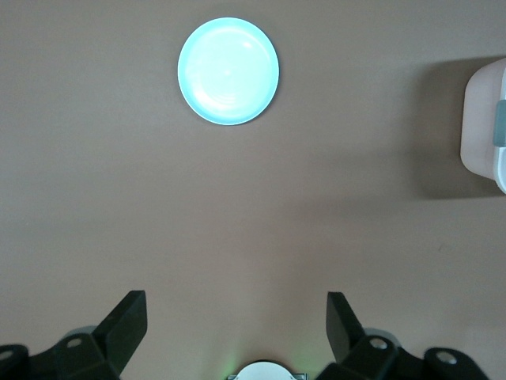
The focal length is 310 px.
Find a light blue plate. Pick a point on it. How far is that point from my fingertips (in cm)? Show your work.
Where the fingertips would meet: pixel (236, 309), depth ≈ 16.4 cm
Light blue plate: pixel (227, 65), depth ≈ 56.4 cm
Forward = object depth - fingertip depth = 56.4 - 16.4 = 40.0 cm
Right of the fingertips ≈ -4.2 cm
Down from the fingertips ≈ -29.8 cm
Total distance = sqrt(forward^2 + right^2 + down^2) = sqrt(40.0^2 + (-4.2)^2 + (-29.8)^2) = 50.1 cm
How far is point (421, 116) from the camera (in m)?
0.57
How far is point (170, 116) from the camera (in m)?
0.60
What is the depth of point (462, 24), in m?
0.54
